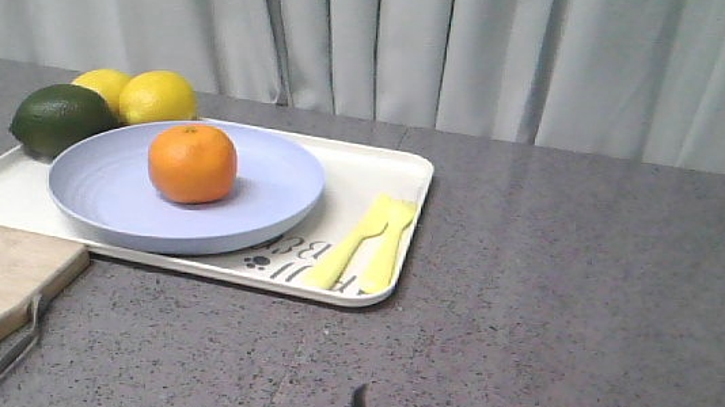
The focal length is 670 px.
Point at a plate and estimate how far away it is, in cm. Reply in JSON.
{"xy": [99, 185], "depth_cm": 58.3}
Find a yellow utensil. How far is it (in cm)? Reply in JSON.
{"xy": [323, 274], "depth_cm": 49.1}
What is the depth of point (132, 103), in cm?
63.6
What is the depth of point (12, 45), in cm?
85.4
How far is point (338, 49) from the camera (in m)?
0.741
